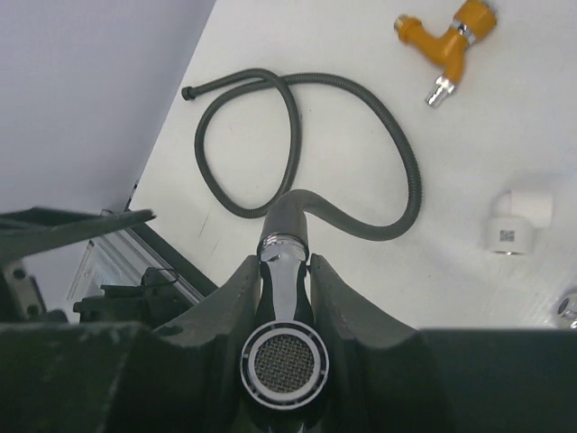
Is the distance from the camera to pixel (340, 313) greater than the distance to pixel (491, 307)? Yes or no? no
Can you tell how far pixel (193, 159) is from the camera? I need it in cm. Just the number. 59.0
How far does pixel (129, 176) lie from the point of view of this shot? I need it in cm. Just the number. 73.0
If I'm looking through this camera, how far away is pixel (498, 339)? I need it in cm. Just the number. 3.3
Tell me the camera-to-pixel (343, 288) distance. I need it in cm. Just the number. 10.4
